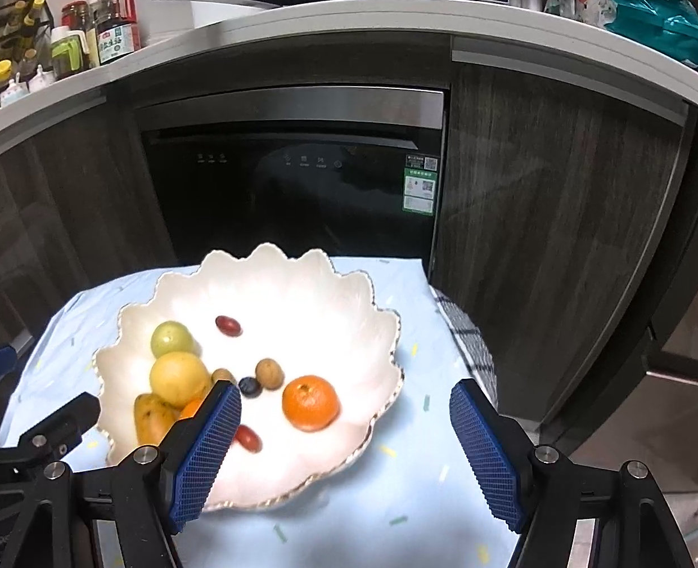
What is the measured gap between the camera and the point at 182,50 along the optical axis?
0.400 m

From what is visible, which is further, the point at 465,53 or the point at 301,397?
the point at 465,53

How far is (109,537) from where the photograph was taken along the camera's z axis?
0.183 m

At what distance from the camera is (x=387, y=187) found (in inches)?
18.65

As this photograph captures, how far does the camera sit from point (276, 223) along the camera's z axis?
1.941ft

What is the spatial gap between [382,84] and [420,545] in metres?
0.478

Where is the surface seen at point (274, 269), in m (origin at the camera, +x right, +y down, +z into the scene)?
(-0.082, -0.016, 0.379)

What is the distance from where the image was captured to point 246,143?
0.509 metres

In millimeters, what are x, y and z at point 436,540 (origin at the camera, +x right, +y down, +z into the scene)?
(65, 187, 199)

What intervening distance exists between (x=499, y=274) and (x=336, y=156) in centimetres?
29.4

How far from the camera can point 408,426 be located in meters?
0.279

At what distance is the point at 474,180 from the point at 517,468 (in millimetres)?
412

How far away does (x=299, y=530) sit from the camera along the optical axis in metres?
0.213

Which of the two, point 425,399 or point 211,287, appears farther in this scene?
point 211,287

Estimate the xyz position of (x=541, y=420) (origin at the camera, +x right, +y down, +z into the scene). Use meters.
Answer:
(0.436, 0.305, 0.655)

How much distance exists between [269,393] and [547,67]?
458 mm

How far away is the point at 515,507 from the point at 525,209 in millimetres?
428

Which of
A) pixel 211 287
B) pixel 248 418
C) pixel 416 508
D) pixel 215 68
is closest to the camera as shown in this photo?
pixel 416 508

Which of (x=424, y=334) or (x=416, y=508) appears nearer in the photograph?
(x=416, y=508)

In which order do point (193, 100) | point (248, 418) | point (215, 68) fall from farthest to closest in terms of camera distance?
1. point (193, 100)
2. point (215, 68)
3. point (248, 418)

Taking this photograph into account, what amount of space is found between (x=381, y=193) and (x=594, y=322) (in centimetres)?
40.0

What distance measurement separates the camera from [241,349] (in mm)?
349

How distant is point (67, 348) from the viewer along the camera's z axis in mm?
344
